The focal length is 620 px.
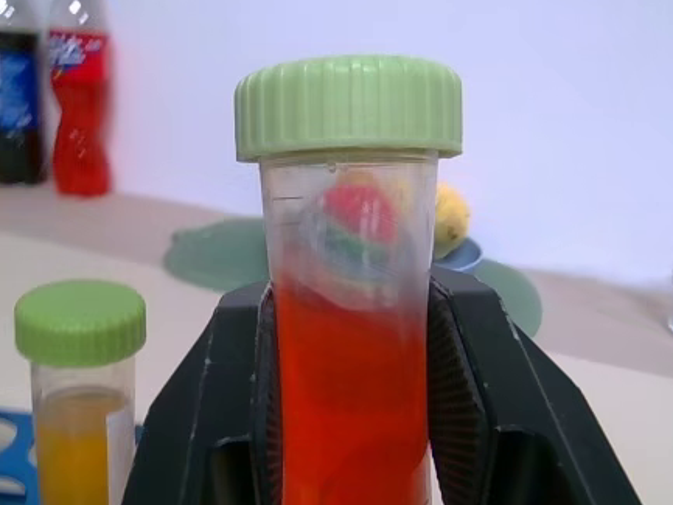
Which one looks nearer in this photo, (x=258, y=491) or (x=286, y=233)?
(x=258, y=491)

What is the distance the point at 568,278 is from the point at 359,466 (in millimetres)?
559

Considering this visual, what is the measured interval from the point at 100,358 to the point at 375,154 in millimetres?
106

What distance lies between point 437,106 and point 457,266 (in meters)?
0.471

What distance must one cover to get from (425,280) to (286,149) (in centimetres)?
2.7

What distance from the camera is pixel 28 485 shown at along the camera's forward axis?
18.9 cm

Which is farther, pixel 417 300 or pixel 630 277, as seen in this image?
pixel 630 277

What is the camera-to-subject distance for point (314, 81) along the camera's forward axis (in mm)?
76

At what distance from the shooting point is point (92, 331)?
0.151 m

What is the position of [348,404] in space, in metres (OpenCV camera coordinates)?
(0.002, 0.022, 0.086)

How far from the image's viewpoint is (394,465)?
0.292 feet

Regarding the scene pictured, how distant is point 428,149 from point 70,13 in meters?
0.647

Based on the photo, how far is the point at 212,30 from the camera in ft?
2.052

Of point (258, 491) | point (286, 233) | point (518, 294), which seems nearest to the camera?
point (258, 491)

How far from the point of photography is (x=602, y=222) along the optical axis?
60.0cm

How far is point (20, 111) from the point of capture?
0.653 meters

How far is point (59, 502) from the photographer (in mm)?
169

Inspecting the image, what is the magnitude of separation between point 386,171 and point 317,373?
1.16 inches

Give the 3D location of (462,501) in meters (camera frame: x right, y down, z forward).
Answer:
(0.015, 0.029, 0.071)

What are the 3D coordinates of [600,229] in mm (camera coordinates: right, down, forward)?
(249, -21, 602)

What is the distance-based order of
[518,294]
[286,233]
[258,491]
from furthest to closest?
[518,294], [286,233], [258,491]

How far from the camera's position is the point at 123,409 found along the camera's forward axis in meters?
0.163

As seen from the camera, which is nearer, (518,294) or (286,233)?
(286,233)
